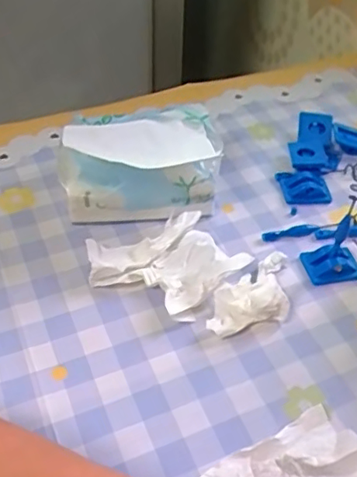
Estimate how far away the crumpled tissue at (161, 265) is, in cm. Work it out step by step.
Edges: (86, 240), (254, 258)
Physical size ≈ 13.6 cm
Size in pixels = √((254 − 86)² + (258 − 240)²) = 169 px
Focal length ≈ 580 px
Distance = focal length × physical size / size in pixels = 580 × 13.6 / 169 = 46.7 cm
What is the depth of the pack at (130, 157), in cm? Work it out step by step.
Edges: (57, 161), (221, 161)
Physical size ≈ 14.6 cm
Size in pixels = 221 − 57 = 164 px
Distance = focal length × physical size / size in pixels = 580 × 14.6 / 164 = 51.6 cm
